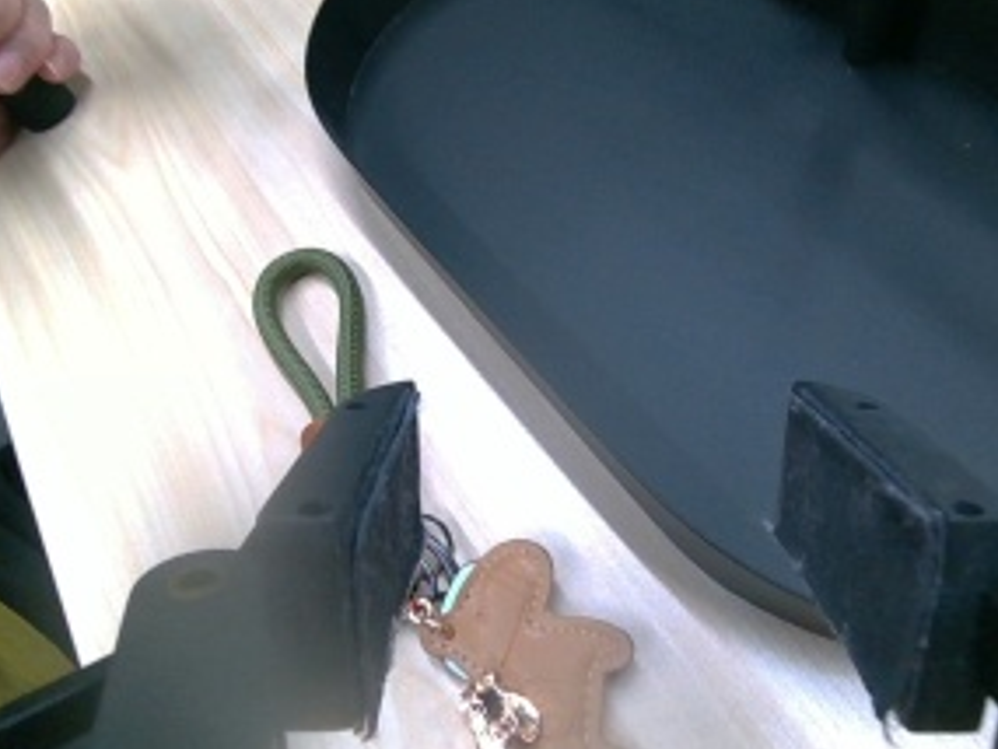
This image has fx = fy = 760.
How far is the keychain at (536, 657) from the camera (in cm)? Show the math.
Real span: about 3.6 cm
Endpoints: (461, 697), (601, 624)
Apparent span = sqrt((601 - 461)^2 + (697 - 624)^2) = 158 px
Depth = focal length * real span / apparent span = 760 * 3.6 / 158 = 17.3 cm
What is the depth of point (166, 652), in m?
0.061
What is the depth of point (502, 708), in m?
0.167
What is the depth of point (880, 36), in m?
0.219
